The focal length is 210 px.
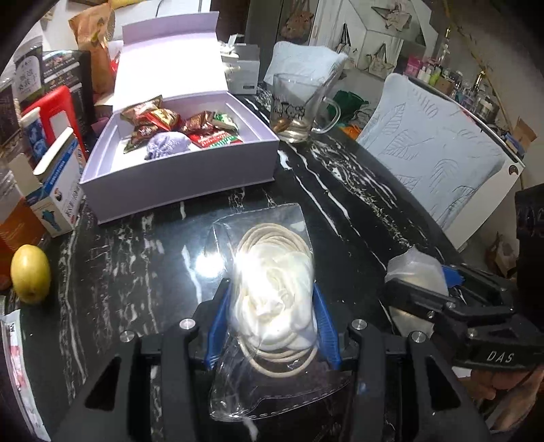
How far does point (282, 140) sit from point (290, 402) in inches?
13.89

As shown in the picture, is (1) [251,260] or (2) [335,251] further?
(2) [335,251]

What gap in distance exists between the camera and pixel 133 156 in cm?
25.5

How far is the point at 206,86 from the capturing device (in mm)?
309

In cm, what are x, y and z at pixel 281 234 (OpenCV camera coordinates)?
(0.6, 0.3, 12.8)

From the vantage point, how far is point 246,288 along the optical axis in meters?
0.10

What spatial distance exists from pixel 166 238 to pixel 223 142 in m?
0.17

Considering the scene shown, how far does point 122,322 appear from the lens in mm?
126

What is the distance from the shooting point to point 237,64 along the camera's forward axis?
1.258 ft

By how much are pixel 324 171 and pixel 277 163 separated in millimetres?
70

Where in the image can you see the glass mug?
(299,109)

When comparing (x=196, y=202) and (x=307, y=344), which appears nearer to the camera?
(x=307, y=344)

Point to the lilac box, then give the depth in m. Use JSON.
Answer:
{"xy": [177, 170], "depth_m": 0.186}

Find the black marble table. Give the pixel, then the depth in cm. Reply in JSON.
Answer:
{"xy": [340, 211], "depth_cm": 24.3}

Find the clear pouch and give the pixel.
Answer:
(272, 299)

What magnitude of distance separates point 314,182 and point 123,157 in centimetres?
29.3

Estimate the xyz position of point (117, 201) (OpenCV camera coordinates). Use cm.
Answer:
(-15.9, -3.0, 17.2)

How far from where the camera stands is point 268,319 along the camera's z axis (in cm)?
9.1

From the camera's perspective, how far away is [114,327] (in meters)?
0.12

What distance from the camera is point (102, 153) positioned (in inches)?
7.88

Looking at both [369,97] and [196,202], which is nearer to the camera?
[196,202]
